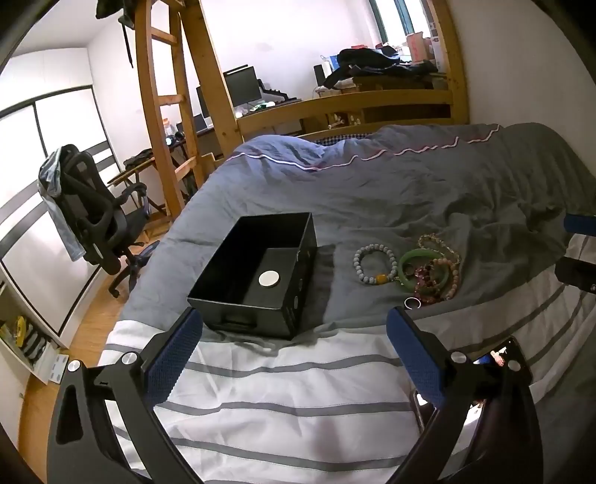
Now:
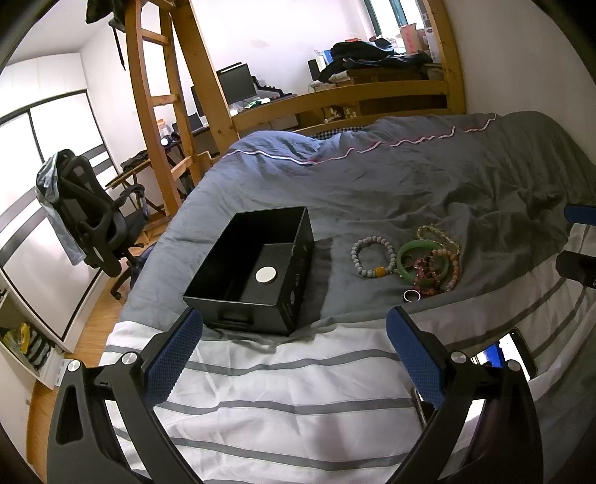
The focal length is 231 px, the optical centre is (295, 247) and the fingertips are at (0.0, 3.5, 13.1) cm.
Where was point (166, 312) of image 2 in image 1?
[167, 312]
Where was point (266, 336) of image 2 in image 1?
[268, 339]
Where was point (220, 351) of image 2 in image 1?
[222, 353]
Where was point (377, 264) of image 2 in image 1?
[378, 271]
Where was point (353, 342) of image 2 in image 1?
[354, 347]
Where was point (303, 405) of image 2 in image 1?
[304, 407]
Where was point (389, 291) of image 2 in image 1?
[389, 298]
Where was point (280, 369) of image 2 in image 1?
[281, 372]
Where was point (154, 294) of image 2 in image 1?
[155, 294]
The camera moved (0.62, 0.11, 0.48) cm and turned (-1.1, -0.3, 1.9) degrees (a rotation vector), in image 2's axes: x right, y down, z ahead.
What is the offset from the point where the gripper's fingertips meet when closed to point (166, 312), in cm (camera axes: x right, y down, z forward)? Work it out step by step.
In image 1: (167, 312)
Lens distortion: too large to triangulate
Estimated depth ≈ 25.7 cm
Right of the camera ≈ -16.8 cm
Down from the camera ≈ 8.4 cm
Offset = (right, down, depth) - fingertips = (-16.8, 8.4, 25.7) - (0.0, 3.5, 13.1) = (-16.8, 4.9, 12.6) cm
Between the fingers? no
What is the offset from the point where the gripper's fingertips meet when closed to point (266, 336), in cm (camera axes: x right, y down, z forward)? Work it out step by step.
In image 1: (268, 339)
Lens distortion: small
Without the rotation = (268, 339) rotated by (1.1, 0.3, -1.9) degrees = (272, 335)
Parallax in x = 272 - 266 = 6 px, too small to triangulate
Estimated depth ≈ 23.7 cm
Right of the camera ≈ -3.2 cm
Down from the camera ≈ 9.7 cm
Offset = (right, down, depth) - fingertips = (-3.2, 9.7, 23.7) - (0.0, 3.5, 13.1) = (-3.2, 6.2, 10.6) cm
Between the fingers? no
